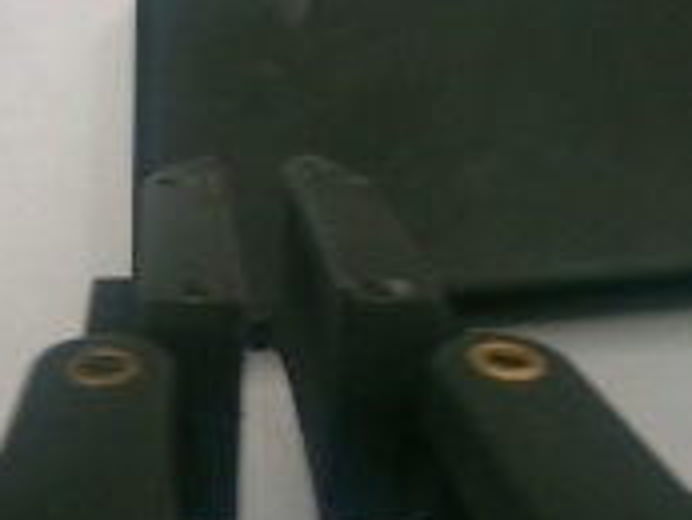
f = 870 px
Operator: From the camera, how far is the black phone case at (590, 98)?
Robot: 13.5cm
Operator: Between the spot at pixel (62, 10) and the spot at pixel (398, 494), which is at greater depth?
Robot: The spot at pixel (62, 10)
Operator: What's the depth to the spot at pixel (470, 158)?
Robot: 13.5cm
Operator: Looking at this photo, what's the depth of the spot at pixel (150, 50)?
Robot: 15.4cm
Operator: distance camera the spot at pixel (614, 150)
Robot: 13.2cm
